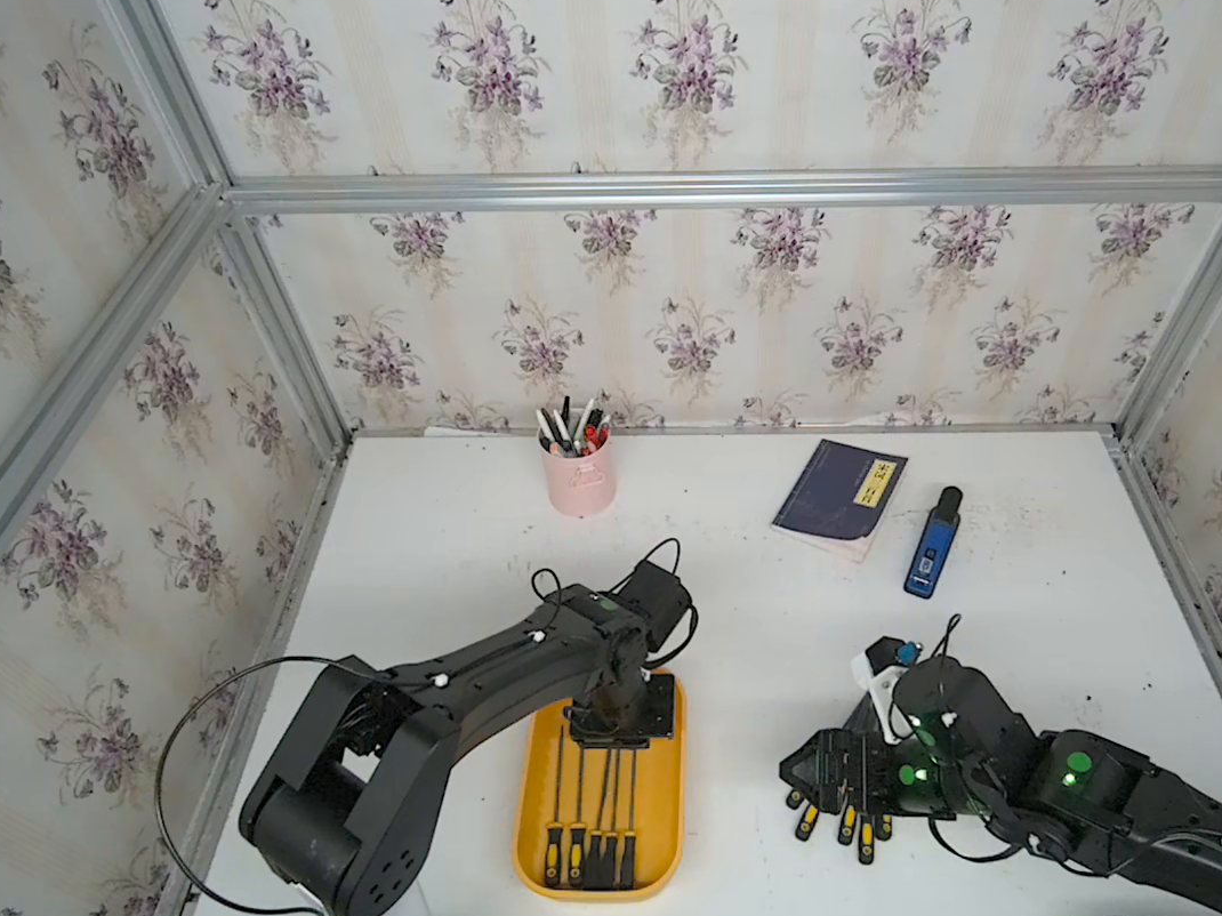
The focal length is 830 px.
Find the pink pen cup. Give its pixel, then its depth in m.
(591, 482), 1.069 m
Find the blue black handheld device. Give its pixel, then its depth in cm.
(934, 545), 106.0 cm
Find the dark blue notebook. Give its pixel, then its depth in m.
(837, 503), 1.131 m
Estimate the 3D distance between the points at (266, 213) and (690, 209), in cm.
49.7
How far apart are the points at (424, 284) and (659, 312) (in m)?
0.31
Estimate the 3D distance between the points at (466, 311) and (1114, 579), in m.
0.92
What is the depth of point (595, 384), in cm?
120.9
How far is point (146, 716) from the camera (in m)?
0.83
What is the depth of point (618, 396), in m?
1.23
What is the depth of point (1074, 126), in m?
0.95
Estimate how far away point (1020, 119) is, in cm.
93.8
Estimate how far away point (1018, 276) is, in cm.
109.2
